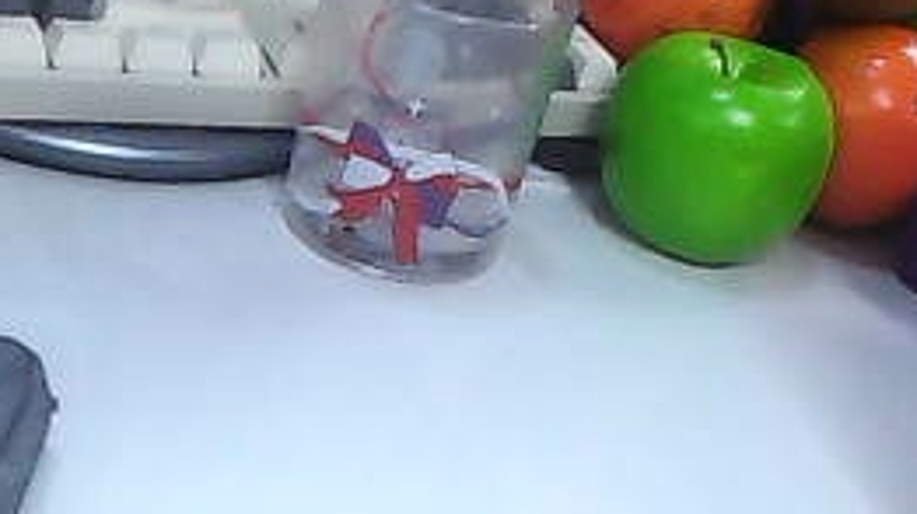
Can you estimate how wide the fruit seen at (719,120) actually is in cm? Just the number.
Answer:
7.8
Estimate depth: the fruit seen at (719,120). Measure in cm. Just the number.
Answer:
53.7
